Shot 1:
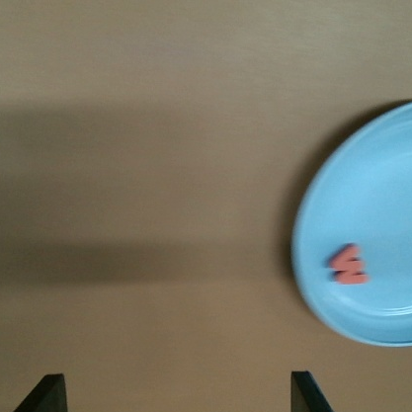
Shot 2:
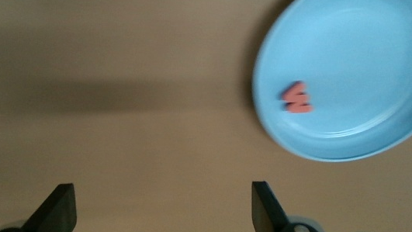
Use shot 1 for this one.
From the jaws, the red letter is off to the right as seen in the photo.
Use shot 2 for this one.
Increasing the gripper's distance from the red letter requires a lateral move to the left.
